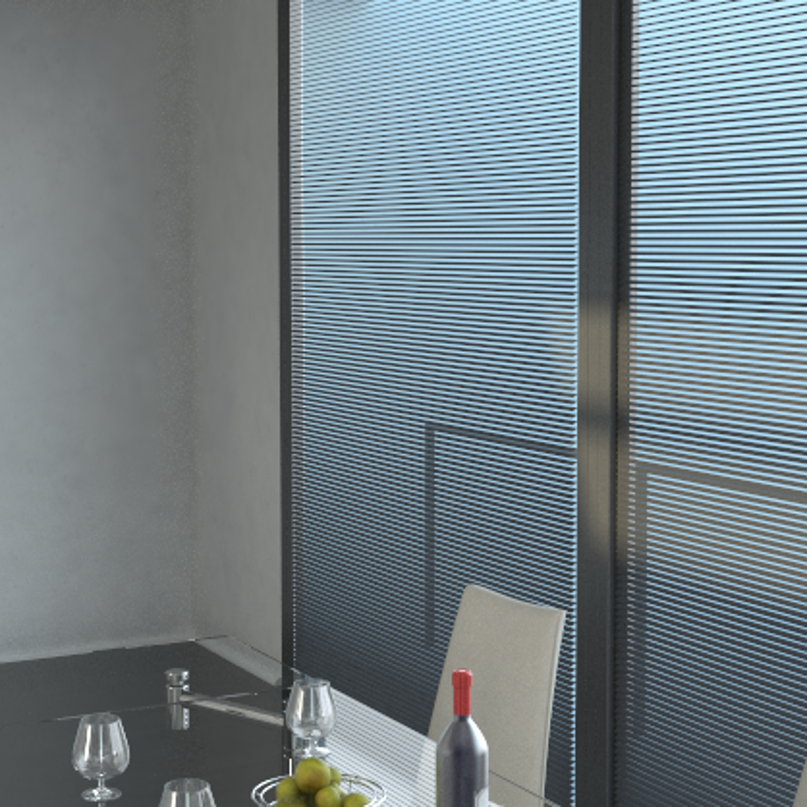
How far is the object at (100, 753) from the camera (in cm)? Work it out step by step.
Edge pixels: (100, 712), (100, 803)
True span ≈ 15.7 cm
Span in pixels = 803 − 712 = 91 px
Focal length ≈ 1710 px
Depth = focal length × true span / span in pixels = 1710 × 15.7 / 91 = 295.0 cm
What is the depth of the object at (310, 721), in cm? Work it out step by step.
Edge pixels: (299, 673), (299, 758)
True span ≈ 15.7 cm
Span in pixels = 758 − 673 = 85 px
Depth = focal length × true span / span in pixels = 1710 × 15.7 / 85 = 315.8 cm
